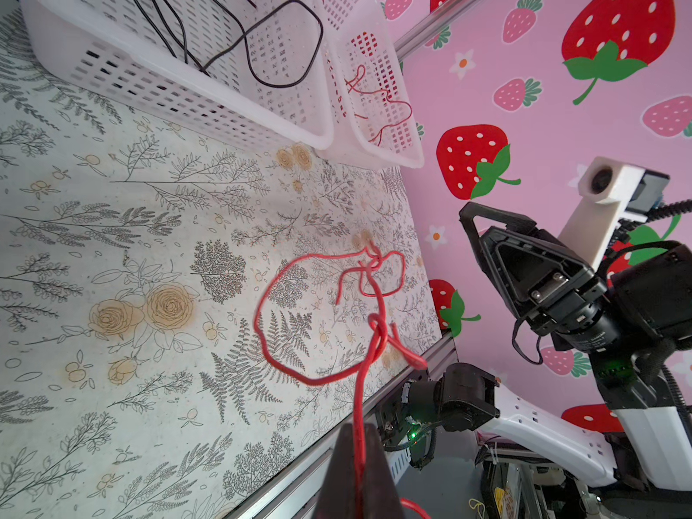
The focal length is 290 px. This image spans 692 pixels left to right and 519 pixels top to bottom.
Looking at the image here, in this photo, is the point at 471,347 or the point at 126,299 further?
the point at 471,347

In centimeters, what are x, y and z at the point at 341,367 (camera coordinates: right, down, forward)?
(-0.7, 14.7, 41.2)

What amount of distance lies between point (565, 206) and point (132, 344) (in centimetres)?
75.6

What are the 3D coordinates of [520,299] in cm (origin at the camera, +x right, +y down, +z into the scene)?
(14.8, 3.3, 23.8)

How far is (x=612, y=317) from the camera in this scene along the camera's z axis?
0.27 m

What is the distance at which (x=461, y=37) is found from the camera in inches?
28.59

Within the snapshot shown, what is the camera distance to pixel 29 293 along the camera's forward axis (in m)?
0.20

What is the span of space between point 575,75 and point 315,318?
0.69 metres

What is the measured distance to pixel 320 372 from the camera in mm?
380

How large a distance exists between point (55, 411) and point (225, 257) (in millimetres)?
168

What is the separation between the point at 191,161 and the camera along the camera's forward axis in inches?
12.54

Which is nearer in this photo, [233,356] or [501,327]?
[233,356]

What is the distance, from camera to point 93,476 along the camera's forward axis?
201mm

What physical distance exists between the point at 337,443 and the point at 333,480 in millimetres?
14

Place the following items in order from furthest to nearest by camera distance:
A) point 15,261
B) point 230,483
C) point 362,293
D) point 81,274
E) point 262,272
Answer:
point 362,293 → point 262,272 → point 230,483 → point 81,274 → point 15,261

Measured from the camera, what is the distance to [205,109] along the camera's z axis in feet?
0.90

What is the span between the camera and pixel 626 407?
0.948 ft

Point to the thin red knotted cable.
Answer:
[378,328]
